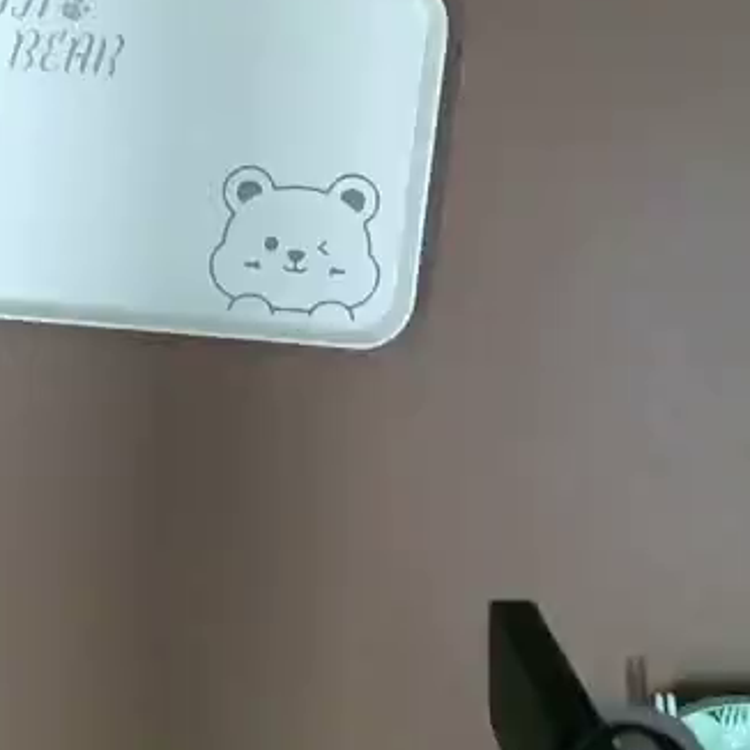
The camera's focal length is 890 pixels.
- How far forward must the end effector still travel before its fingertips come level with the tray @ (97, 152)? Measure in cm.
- about 38.7 centimeters
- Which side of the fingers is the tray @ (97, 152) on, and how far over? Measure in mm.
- 103 millimeters left
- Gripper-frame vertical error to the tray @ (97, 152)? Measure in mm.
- 96 millimeters up
